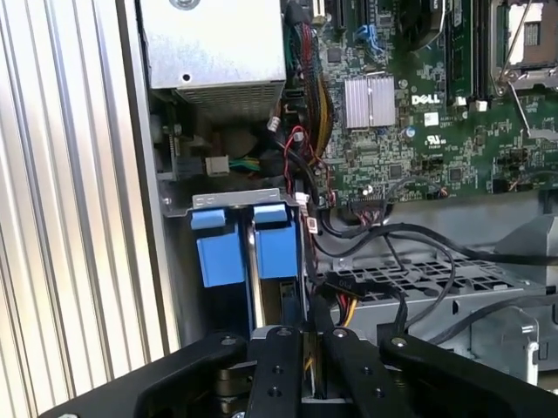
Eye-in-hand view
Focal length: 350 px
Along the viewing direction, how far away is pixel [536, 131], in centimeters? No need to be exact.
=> 29 cm
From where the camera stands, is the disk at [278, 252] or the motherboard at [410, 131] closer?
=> the disk
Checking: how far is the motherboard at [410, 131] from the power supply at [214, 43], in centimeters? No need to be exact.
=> 21 cm
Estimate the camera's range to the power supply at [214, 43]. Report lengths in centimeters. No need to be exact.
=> 16 cm
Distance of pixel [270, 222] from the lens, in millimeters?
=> 180 mm
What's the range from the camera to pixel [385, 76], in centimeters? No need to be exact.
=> 30 cm
